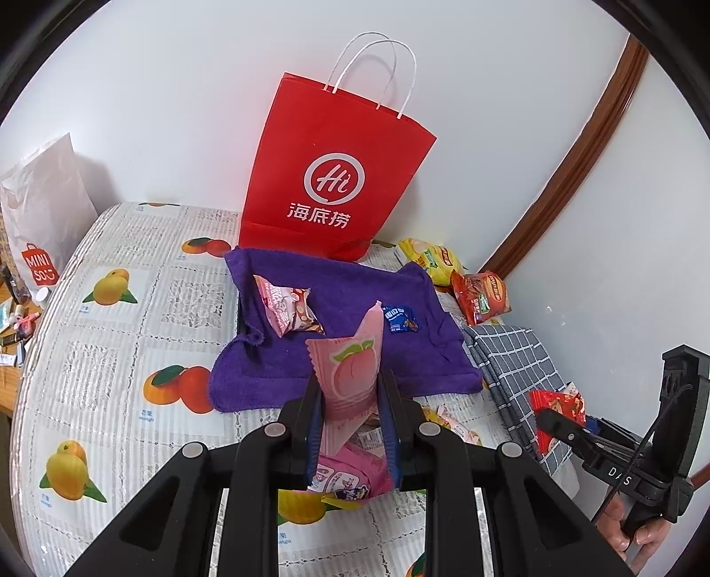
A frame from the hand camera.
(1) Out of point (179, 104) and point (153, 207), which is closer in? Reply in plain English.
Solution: Going with point (179, 104).
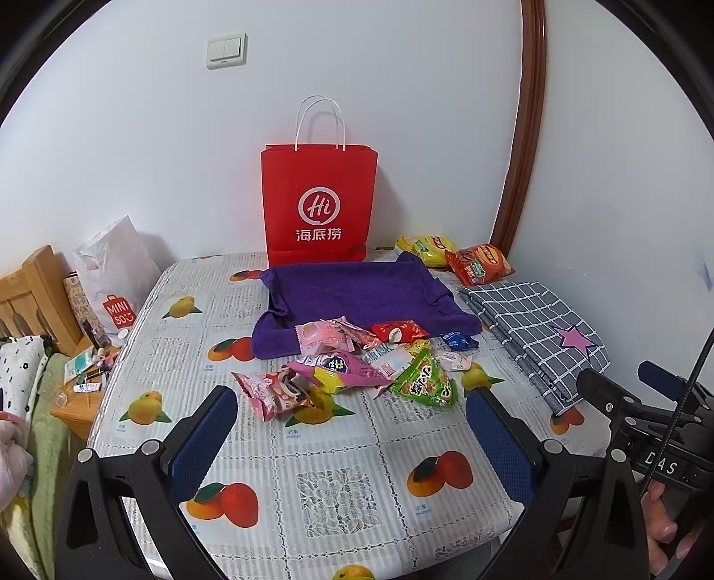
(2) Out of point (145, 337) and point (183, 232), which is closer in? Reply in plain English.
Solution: Going with point (145, 337).
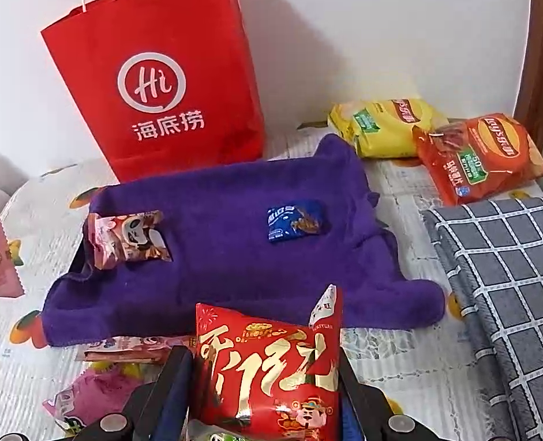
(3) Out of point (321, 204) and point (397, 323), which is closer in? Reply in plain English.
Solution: Going with point (397, 323).
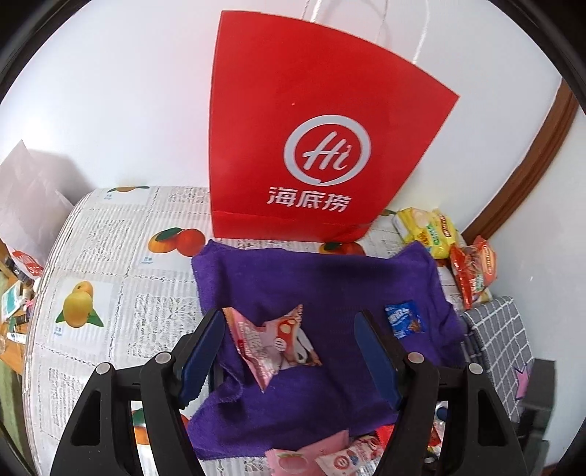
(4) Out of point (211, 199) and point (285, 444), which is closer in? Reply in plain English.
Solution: Going with point (285, 444).
